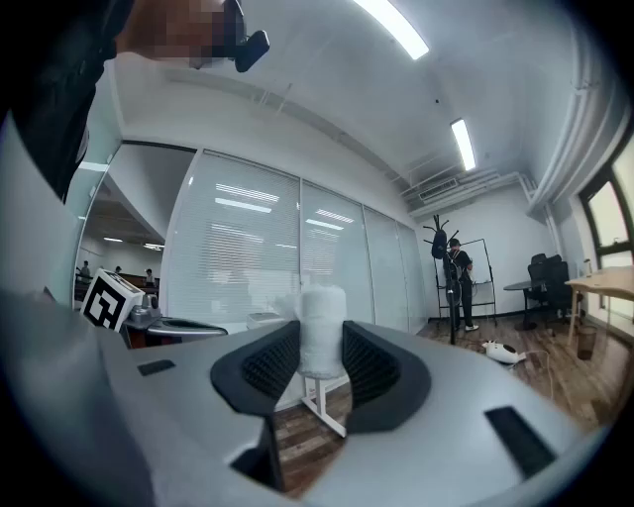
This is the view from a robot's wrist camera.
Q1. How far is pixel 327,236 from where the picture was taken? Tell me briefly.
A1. I'd say 1.67 meters.

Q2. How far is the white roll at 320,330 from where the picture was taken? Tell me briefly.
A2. I'd say 0.10 meters.

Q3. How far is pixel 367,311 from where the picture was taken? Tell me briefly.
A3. I'd say 1.78 meters.

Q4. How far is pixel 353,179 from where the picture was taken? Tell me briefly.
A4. I'd say 2.22 meters.

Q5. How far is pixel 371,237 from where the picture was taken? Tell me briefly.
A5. I'd say 2.17 meters.

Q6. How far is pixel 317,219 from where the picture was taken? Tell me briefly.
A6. I'd say 1.64 meters.

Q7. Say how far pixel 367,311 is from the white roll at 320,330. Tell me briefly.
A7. The distance is about 1.92 meters.

